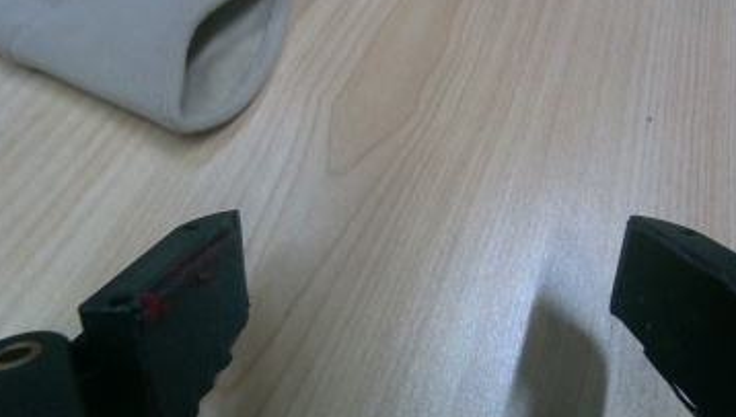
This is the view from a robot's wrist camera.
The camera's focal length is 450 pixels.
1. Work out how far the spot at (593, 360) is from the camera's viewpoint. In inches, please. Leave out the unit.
3.9
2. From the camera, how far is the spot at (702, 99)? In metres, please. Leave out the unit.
0.141
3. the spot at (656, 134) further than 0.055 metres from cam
yes
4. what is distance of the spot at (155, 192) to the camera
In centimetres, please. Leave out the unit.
11.4
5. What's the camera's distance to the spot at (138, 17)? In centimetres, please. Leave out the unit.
13.0
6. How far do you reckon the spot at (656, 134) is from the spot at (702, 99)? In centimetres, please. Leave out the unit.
2.6
